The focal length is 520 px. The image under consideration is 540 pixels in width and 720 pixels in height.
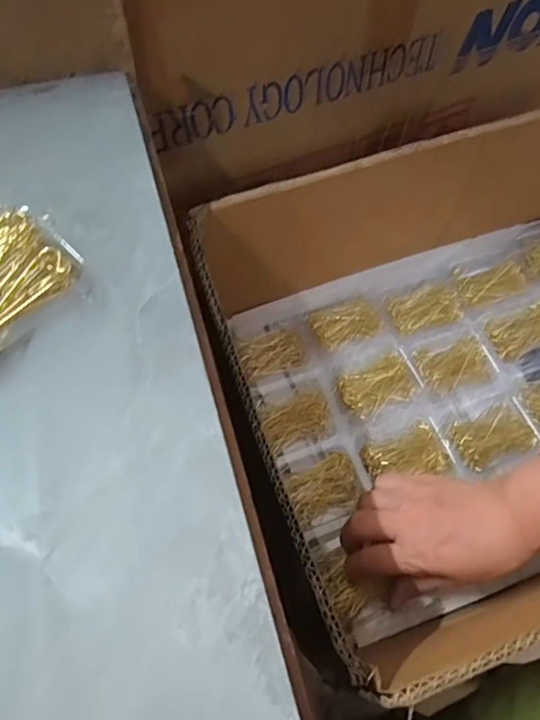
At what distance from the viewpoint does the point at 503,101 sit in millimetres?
583

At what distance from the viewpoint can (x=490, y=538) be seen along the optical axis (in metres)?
0.35

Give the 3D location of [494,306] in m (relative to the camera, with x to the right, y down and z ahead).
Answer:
(0.233, -0.055, 0.538)

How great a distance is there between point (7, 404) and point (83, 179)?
0.14 metres

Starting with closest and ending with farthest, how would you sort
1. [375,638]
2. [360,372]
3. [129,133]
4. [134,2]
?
[129,133], [134,2], [375,638], [360,372]

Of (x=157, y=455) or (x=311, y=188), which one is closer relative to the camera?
(x=157, y=455)

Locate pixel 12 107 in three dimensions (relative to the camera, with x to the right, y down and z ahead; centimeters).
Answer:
(-15.5, -15.3, 31.3)

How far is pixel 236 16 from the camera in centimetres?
37.8

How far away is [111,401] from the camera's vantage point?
8.95 inches

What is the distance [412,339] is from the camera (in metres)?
0.53

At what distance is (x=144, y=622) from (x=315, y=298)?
1.307ft

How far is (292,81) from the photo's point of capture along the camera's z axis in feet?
1.45

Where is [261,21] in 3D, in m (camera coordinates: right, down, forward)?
(-0.006, -0.254, 0.389)

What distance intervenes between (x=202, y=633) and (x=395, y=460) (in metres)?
0.32

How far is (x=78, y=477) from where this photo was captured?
21.3 cm

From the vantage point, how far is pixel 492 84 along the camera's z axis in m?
0.56

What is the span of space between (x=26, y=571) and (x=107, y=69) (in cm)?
31.0

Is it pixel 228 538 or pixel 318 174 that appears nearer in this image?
pixel 228 538

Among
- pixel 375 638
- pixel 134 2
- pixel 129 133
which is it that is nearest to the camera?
pixel 129 133

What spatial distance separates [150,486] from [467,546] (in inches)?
9.73

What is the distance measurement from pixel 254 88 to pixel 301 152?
0.295ft

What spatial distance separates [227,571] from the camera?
0.20 meters

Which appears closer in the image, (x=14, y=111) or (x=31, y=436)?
(x=31, y=436)
